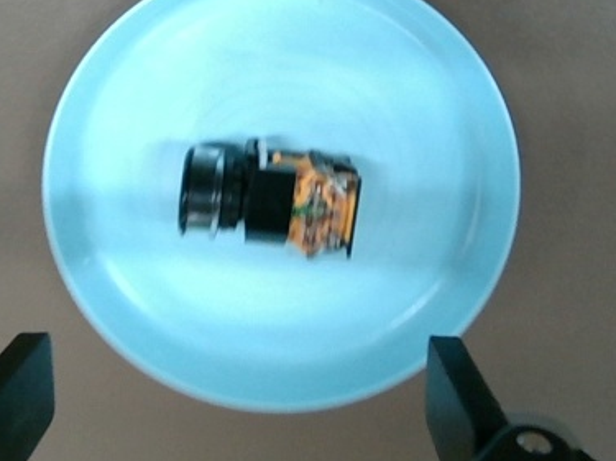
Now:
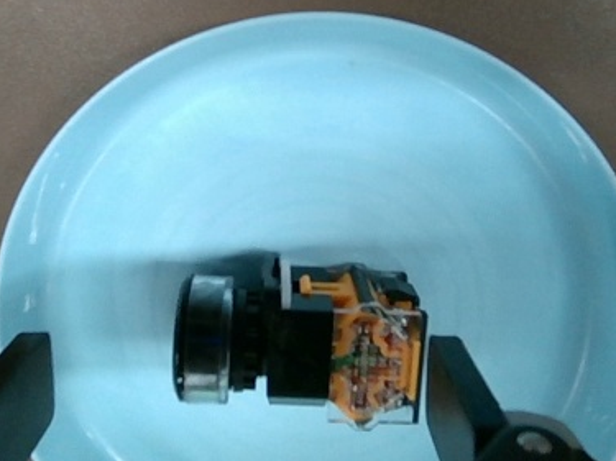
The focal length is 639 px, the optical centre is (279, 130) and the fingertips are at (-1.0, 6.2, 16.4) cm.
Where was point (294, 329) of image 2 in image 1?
[267, 185]
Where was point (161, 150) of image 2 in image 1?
[174, 56]
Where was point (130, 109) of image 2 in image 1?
[154, 23]
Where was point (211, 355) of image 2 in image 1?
[207, 201]
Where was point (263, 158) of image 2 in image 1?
[251, 66]
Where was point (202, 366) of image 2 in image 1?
[200, 208]
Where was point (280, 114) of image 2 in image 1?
[264, 34]
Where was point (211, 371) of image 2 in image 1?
[206, 212]
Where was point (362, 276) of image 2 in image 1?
[317, 156]
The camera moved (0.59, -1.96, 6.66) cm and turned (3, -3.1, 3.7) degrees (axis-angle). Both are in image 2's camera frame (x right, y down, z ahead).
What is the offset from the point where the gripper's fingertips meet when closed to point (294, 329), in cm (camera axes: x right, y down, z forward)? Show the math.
In image 1: (267, 185)
Lens distortion: small
With the camera's turn undone = (267, 185) rotated by (-3, 3.1, -3.7) degrees = (306, 218)
Parallax in y = 218 - 329 = -111 px
Pixels from centre = 218 - 130 = 88 px
Depth = (focal length * move down - pixels from centre * move ahead) / parallax = (639 * (-1.96) - 88 * 6.66) / (-111) = (-1252.44 - 586.08) / (-111) = -1838.52 / (-111) = 16.6 cm
Right of the camera = (x - centre x) * depth / focal length = (294 - 279) * 16.6 / 639 = 0.4 cm
Down from the camera = (y - centre y) * depth / focal length = (329 - 130) * 16.6 / 639 = 5.2 cm
From the fingertips = (right, down, depth) - fingertips = (0.4, 5.2, 16.6) - (-1.0, 6.2, 16.4) = (1.4, -1.0, 0.2) cm
Between the fingers? yes
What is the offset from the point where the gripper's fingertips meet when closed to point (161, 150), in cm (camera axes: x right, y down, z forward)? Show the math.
In image 1: (174, 56)
Lens distortion: small
With the camera's turn undone = (174, 56) rotated by (-3, 3.1, -3.7) degrees = (206, 96)
Parallax in y = 96 - 150 = -54 px
Pixels from centre = 96 - 130 = -34 px
Depth = (focal length * move down - pixels from centre * move ahead) / parallax = (639 * (-1.96) - (-34) * 6.66) / (-54) = (-1252.44 - (-226.44)) / (-54) = -1026 / (-54) = 19.0 cm
Right of the camera = (x - centre x) * depth / focal length = (161 - 279) * 19.0 / 639 = -3.5 cm
Down from the camera = (y - centre y) * depth / focal length = (150 - 130) * 19.0 / 639 = 0.6 cm
From the fingertips = (right, down, depth) - fingertips = (-3.5, 0.6, 19.0) - (-1.0, 6.2, 16.4) = (-2.5, -5.6, 2.6) cm
Between the fingers? no
